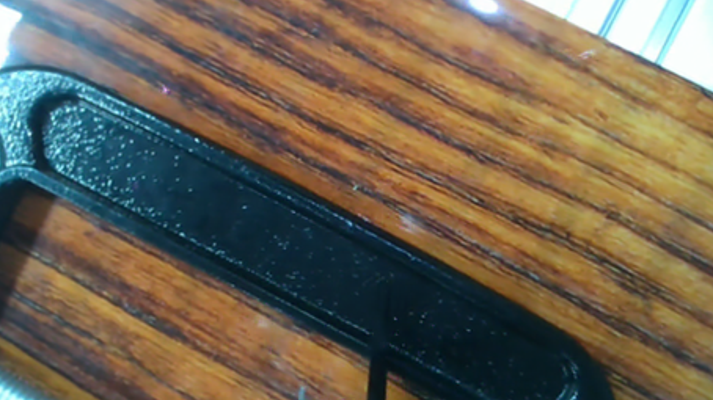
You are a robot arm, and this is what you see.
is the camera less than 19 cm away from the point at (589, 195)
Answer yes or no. no
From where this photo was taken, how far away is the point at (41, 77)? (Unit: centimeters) roughly 27.5 cm
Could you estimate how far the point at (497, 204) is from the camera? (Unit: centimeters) roughly 27.9 cm
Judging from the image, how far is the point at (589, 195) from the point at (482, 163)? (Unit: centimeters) roughly 4.3 cm
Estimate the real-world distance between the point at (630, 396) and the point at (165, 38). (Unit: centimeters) roughly 23.1 cm
